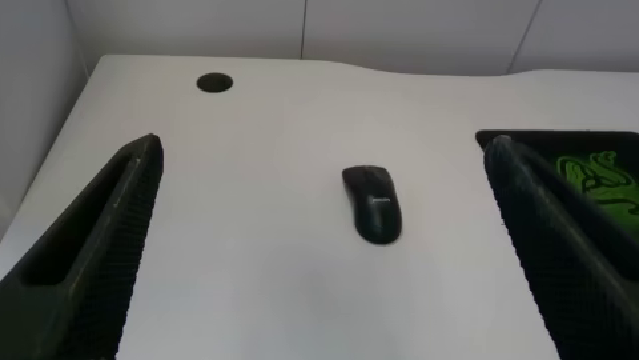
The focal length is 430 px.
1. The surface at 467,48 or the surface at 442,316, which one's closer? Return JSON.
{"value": "surface at 442,316"}
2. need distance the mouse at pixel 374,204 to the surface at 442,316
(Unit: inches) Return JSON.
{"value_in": 5.3}
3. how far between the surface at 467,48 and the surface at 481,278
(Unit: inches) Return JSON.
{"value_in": 19.1}
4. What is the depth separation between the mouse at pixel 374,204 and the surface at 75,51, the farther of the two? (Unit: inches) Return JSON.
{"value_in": 7.9}
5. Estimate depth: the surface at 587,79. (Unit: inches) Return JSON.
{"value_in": 32.1}
